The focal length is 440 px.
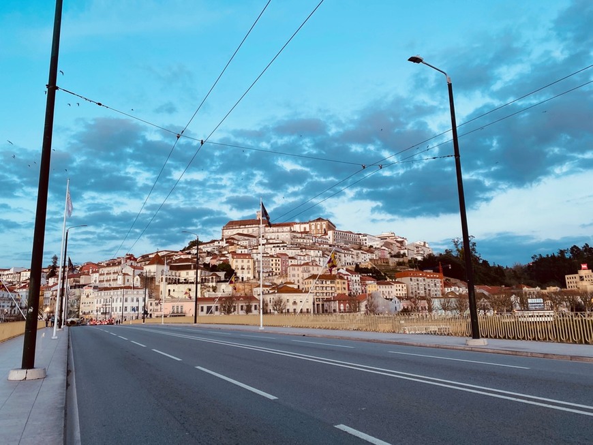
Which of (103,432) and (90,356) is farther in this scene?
(90,356)

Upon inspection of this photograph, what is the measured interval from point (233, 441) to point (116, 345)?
61.4ft

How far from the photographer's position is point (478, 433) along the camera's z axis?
5.38 m

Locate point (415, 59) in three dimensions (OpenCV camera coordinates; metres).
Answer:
(4.98, -6.82, 18.53)

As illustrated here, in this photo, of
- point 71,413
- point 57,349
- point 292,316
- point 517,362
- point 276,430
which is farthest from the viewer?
point 292,316

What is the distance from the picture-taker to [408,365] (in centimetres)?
1177

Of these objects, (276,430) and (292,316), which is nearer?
(276,430)

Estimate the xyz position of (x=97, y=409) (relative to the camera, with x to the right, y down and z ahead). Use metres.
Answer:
(-3.34, 3.15, 7.45)

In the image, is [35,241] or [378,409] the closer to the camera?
[378,409]

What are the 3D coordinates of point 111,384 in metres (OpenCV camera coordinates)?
(-4.17, 3.66, 9.98)

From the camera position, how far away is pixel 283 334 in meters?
30.3

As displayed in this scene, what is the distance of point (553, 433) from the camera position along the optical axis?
5.27m

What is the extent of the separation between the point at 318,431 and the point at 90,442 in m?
2.89

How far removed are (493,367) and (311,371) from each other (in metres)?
4.65

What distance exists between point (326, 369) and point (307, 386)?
268 cm

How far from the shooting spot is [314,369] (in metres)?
11.2

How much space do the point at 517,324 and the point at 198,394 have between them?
16.2 meters

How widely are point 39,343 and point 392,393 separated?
79.4ft

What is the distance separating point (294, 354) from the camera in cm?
1502

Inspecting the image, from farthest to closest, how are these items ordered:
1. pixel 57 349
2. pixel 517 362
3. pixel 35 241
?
pixel 57 349 → pixel 517 362 → pixel 35 241

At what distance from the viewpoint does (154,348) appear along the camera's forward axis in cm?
1920

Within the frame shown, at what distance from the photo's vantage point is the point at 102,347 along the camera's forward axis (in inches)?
850

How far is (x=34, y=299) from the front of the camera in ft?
33.8
